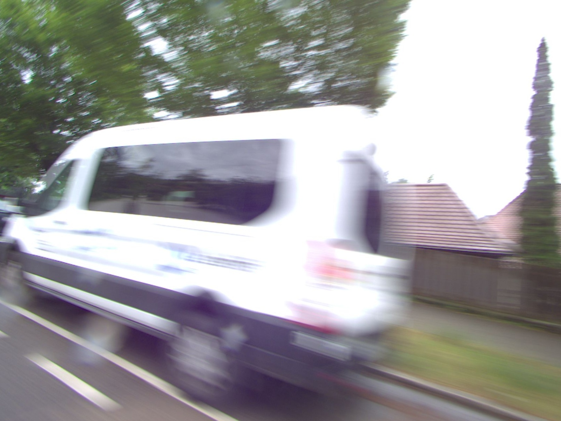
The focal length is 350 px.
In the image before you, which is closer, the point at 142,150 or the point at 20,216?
the point at 142,150

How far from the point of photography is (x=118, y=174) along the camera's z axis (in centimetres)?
393

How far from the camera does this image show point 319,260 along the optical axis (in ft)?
8.08

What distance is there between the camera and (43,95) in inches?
410

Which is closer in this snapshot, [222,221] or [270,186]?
[222,221]

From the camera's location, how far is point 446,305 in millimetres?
7483

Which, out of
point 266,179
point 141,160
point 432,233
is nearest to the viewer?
point 141,160

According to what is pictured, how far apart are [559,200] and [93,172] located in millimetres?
8503

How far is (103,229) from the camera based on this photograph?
3.91m

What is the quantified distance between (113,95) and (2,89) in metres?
4.57

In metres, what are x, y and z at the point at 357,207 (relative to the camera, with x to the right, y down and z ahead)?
(0.63, -0.02, 2.79)

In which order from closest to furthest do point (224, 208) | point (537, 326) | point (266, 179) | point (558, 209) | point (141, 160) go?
point (224, 208) → point (141, 160) → point (266, 179) → point (537, 326) → point (558, 209)

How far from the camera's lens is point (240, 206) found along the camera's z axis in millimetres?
2914

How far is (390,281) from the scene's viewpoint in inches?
133

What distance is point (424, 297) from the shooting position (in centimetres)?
782

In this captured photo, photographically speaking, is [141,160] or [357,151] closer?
[357,151]

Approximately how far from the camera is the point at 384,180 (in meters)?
3.22

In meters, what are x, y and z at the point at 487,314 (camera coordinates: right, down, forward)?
(4.39, 2.12, 6.99)

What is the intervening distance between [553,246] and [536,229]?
452 millimetres

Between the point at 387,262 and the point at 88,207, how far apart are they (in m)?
3.49

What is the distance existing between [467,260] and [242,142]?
262 inches

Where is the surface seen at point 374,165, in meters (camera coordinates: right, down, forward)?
(0.84, -0.38, 3.04)

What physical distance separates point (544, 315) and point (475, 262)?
179 cm
